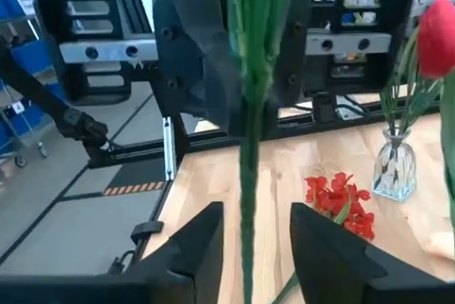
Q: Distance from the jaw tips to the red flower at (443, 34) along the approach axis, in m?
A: 0.094
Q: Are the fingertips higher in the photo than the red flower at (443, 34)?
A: no
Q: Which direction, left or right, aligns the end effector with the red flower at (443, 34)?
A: right
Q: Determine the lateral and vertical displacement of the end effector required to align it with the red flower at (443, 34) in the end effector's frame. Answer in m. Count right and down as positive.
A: (0.112, -0.063)
